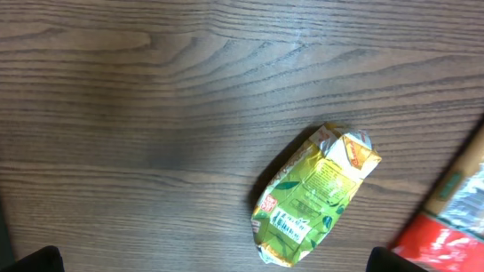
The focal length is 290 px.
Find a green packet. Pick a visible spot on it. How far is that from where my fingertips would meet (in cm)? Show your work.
Where the fingertips would meet: at (207, 263), depth ≈ 9.5 cm
Green packet: at (310, 191), depth ≈ 24.5 cm
Forward = object depth − fingertip depth = 24.5 − 9.5 = 15.0 cm
Right of the fingertips ≈ 8.6 cm
Down from the fingertips ≈ -0.8 cm
Distance = √(forward² + right² + down²) = √(15.0² + 8.6² + (-0.8)²) = 17.3 cm
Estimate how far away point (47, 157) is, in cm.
28.2
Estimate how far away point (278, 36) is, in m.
0.246
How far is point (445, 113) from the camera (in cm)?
26.7
